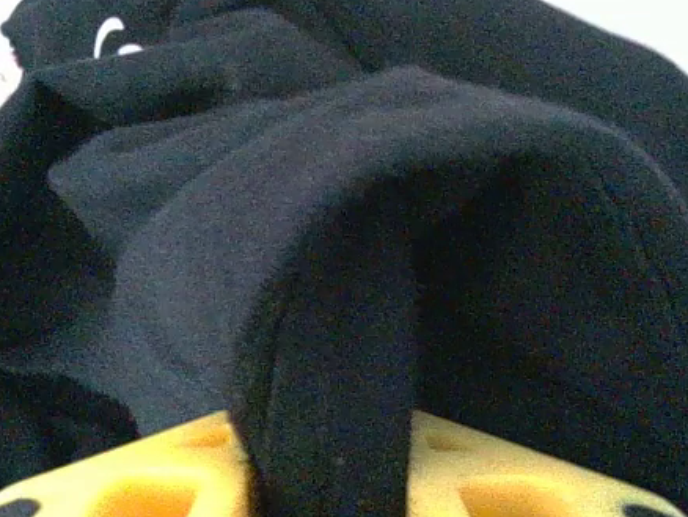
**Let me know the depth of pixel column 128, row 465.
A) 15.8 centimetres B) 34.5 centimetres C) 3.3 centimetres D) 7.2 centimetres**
D)

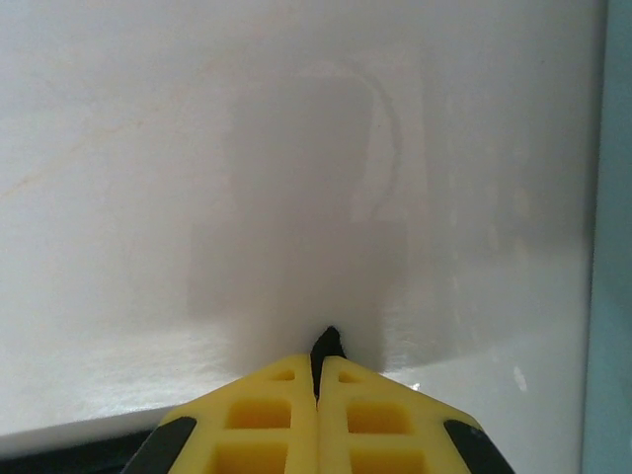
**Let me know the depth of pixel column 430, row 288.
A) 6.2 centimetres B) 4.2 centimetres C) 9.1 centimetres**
C)

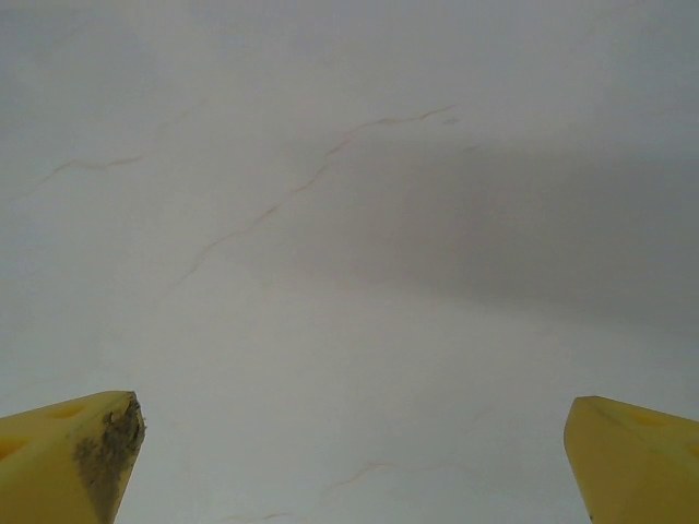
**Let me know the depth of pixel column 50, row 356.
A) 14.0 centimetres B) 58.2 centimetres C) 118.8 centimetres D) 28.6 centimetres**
D)

